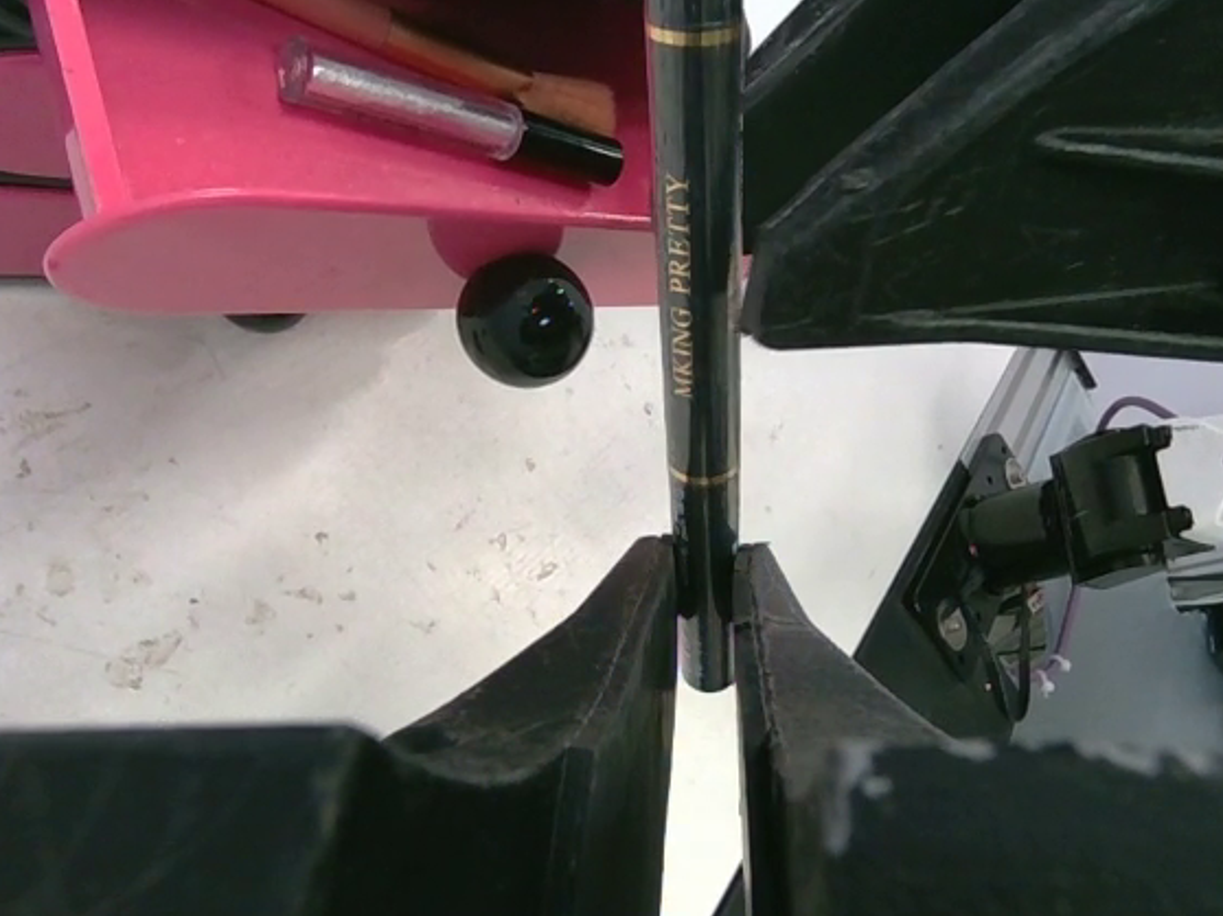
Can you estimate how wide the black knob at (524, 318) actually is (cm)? 2.9
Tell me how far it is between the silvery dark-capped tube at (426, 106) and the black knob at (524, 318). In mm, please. 62
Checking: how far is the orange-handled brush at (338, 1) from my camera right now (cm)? 21.3
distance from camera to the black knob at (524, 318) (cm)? 20.6
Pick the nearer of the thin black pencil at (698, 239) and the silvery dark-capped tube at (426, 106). thin black pencil
